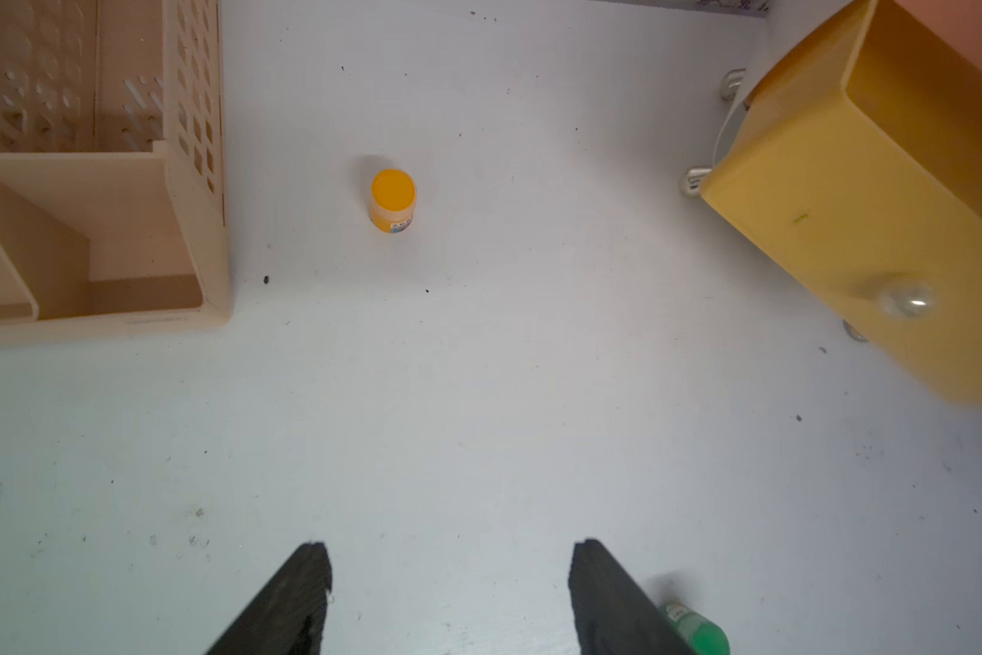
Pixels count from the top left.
fingertip centering move for the yellow drawer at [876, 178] ... Right: 7.9 inches, then up: 2.4 inches
end effector advance needed to reach the yellow drawer ... 5.5 inches
